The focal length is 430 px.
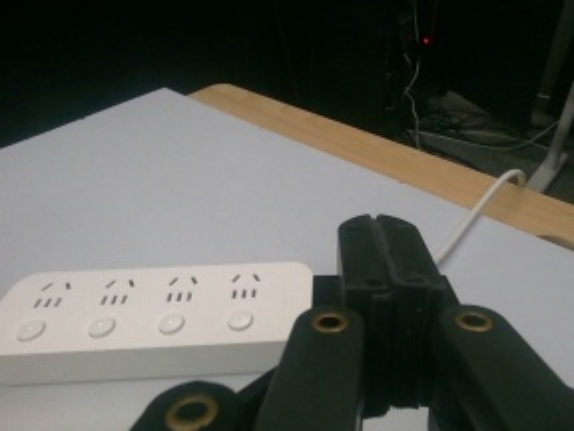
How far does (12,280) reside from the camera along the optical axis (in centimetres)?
35.9

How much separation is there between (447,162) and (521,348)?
466mm

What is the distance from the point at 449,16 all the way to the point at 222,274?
2012 millimetres

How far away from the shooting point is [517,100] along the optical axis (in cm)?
175.2

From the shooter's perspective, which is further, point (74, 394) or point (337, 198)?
point (337, 198)

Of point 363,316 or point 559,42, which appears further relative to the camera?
point 559,42

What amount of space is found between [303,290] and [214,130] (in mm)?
322

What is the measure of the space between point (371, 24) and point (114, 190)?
4.710 feet

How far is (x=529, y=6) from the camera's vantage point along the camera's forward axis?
1.577 meters

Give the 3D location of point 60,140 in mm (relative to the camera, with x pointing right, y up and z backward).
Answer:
(-273, 91, -553)

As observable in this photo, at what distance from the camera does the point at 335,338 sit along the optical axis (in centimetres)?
6.6

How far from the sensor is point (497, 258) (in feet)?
1.119

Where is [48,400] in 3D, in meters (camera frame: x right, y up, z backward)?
(-0.144, -0.112, -0.274)

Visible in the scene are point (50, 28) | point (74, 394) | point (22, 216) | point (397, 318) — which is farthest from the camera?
point (50, 28)

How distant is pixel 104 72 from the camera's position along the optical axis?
0.894m

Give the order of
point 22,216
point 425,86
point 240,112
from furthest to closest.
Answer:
point 425,86
point 240,112
point 22,216

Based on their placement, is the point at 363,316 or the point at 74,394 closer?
the point at 363,316

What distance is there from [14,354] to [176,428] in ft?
0.856

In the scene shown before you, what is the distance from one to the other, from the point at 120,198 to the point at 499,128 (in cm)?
196.4

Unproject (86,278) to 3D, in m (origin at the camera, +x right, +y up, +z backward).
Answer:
(-0.137, -0.044, -0.312)

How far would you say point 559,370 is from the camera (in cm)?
25.9

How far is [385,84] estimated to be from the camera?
1.746 metres

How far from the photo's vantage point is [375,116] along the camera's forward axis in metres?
1.801
